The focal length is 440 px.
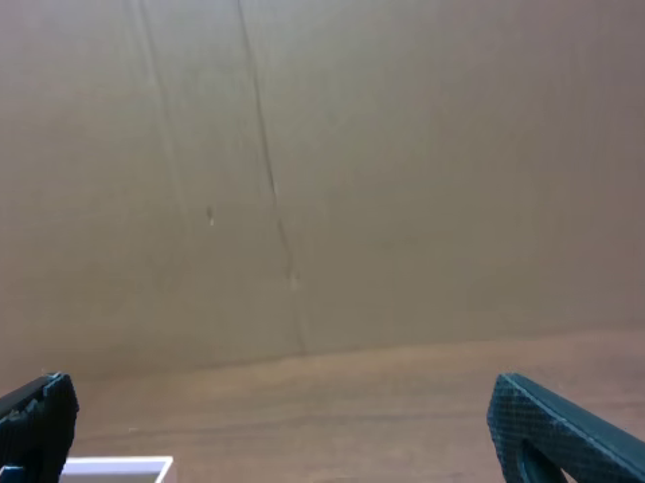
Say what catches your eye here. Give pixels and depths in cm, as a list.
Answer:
- plain cardboard wall (390, 175): 59.6 cm

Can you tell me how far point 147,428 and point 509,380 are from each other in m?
0.557

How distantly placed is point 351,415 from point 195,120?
435 mm

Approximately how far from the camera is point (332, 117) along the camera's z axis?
58.4cm

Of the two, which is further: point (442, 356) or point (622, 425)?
point (442, 356)

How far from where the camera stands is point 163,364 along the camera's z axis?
26.95 inches

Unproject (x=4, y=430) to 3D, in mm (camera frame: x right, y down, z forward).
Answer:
(-53, 32, 67)

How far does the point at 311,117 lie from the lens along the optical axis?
23.04 inches

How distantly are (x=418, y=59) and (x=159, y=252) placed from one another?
0.451 m

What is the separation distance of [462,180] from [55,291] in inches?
25.33

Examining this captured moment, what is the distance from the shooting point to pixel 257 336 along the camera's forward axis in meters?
0.662

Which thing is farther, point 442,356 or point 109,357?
point 109,357

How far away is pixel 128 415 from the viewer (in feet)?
1.871

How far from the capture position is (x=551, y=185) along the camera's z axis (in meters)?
0.588

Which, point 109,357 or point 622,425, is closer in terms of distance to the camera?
point 622,425

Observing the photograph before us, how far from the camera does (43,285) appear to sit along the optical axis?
2.191 ft

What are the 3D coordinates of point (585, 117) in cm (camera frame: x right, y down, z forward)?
(32.0, -15.3, 56.7)

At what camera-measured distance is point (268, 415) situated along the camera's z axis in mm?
531
